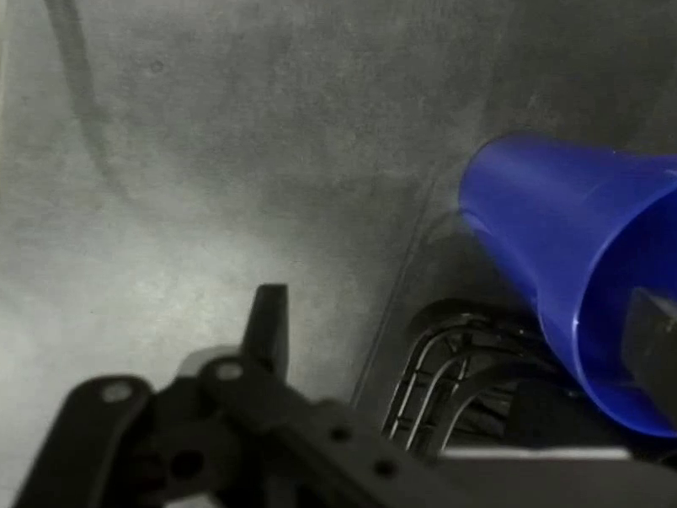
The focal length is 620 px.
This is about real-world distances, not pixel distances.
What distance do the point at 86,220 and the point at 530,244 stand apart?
0.692 ft

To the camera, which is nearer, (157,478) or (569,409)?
(157,478)

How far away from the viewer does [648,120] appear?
1.060 ft

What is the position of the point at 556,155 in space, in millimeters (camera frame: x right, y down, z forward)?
(92, -42, 261)

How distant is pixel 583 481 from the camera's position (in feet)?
0.295

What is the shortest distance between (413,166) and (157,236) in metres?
0.135

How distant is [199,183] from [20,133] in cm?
8.4

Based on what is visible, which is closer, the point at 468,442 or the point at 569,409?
the point at 569,409

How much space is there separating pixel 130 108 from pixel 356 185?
115mm

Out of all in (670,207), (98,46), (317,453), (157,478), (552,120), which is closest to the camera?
(317,453)

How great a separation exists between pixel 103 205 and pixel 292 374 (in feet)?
0.441

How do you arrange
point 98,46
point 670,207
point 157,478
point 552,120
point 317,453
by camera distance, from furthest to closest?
point 552,120 → point 98,46 → point 670,207 → point 157,478 → point 317,453

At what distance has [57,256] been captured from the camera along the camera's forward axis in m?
0.310

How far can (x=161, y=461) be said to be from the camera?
0.111m

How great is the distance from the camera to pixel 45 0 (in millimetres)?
274

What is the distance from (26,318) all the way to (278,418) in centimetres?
27.0

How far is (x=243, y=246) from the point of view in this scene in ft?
1.048

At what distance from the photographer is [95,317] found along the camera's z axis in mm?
322

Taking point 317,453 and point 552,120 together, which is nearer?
point 317,453

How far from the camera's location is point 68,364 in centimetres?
32.9

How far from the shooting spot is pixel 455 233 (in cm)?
33.0

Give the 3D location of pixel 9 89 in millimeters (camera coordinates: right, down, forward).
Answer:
(-151, -75, 284)

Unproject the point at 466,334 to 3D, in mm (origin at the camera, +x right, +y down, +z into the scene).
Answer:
(63, 40, 307)
